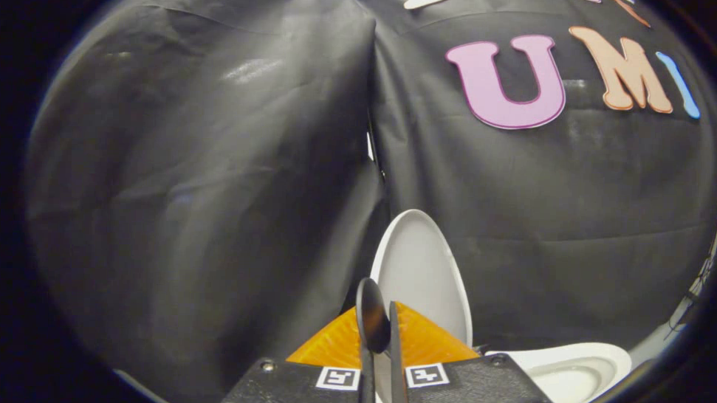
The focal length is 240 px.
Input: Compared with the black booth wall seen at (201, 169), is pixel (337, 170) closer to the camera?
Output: Nope.
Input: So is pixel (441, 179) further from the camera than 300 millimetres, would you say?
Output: Yep.
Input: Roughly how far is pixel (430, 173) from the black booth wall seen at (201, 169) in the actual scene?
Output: 47.7 centimetres.
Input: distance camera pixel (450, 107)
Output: 52.6 centimetres.
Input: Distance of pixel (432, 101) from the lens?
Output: 54.6 centimetres.
